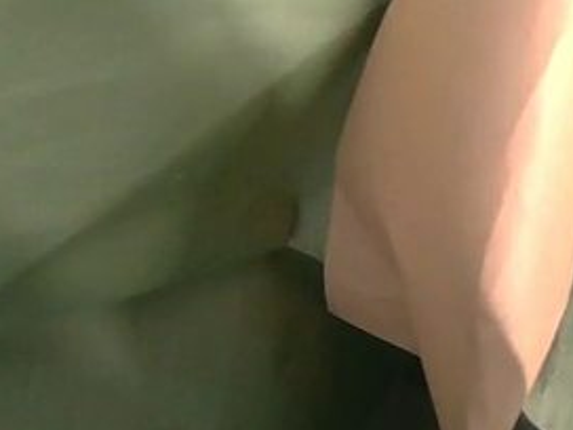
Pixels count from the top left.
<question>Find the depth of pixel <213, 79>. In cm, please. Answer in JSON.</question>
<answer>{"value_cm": 12.7}</answer>
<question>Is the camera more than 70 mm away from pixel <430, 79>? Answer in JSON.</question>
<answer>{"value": true}</answer>
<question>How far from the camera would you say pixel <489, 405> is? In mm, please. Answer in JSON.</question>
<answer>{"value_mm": 105}</answer>
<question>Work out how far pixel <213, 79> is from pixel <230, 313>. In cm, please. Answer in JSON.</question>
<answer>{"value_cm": 3.6}</answer>
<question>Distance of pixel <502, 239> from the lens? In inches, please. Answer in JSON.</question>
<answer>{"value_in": 4.5}</answer>
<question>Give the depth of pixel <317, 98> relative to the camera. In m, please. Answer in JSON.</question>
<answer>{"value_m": 0.134}</answer>
